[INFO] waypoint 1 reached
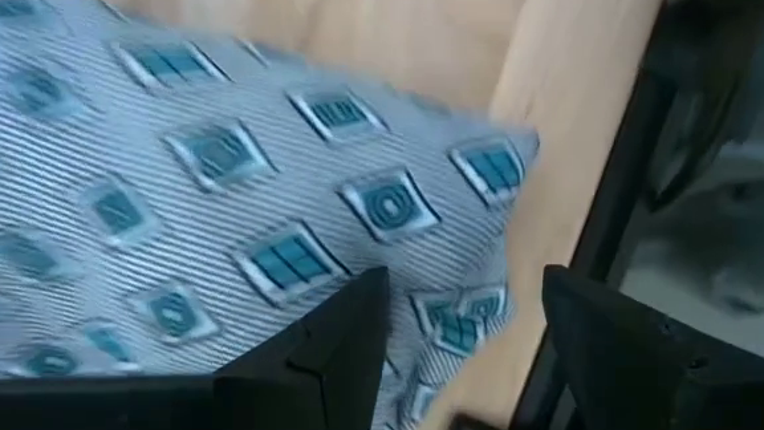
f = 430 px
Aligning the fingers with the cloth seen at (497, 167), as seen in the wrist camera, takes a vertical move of 1 inch up.
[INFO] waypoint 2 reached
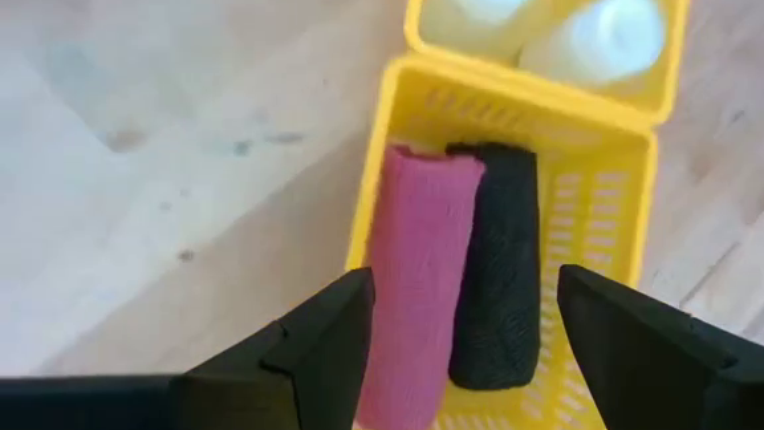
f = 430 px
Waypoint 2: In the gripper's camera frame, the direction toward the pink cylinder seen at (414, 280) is down.
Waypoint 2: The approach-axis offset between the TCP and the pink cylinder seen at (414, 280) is 1 inch.
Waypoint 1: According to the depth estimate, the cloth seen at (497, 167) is 5 inches from the camera.
